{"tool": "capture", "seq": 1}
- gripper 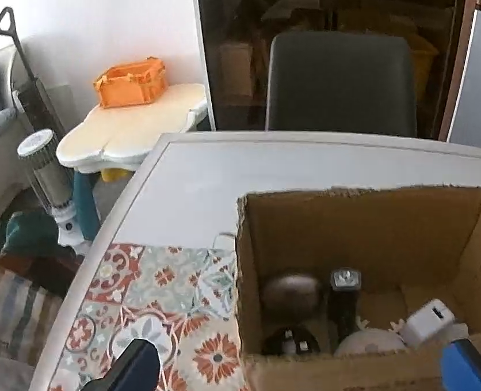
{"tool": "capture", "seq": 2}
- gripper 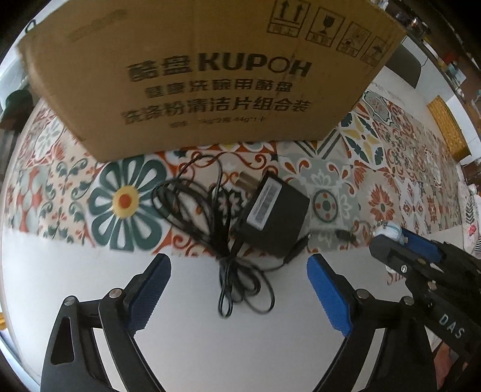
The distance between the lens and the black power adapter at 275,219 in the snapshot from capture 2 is 120 millimetres.
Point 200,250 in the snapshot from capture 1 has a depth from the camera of 461 millimetres.
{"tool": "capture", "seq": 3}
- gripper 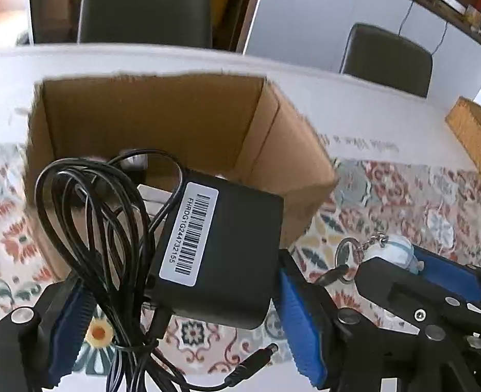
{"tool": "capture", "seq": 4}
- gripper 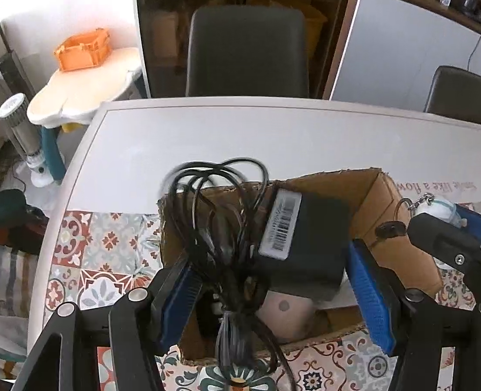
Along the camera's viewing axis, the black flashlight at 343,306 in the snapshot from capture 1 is 311 millimetres out.
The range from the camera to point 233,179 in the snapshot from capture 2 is 157 millimetres.
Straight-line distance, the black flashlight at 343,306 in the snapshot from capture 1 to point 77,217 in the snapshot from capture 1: 1467 millimetres.
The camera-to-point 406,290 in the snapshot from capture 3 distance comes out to 118 millimetres.
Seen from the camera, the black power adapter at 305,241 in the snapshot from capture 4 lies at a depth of 109 millimetres.
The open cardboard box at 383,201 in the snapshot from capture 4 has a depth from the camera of 268 millimetres.
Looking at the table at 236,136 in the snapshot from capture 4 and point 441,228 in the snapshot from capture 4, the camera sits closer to point 441,228 in the snapshot from capture 4.
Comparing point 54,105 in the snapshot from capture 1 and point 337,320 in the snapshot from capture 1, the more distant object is point 54,105 in the snapshot from capture 1.
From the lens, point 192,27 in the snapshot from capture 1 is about 1441 millimetres away.
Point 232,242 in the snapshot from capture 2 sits 127 millimetres from the camera.
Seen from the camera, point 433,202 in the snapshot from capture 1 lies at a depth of 283 millimetres.
